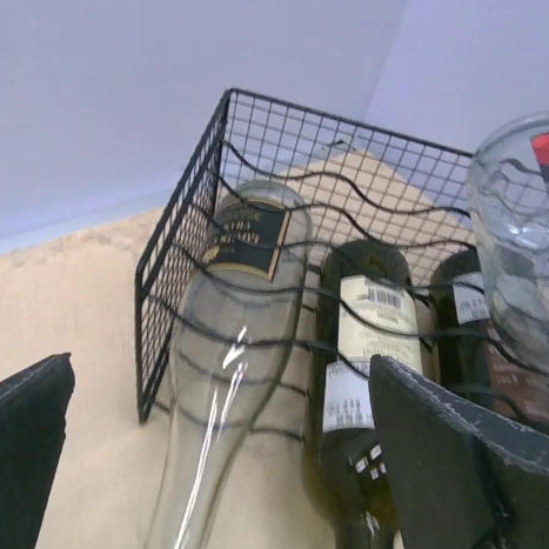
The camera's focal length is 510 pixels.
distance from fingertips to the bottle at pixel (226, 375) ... 6.0 inches
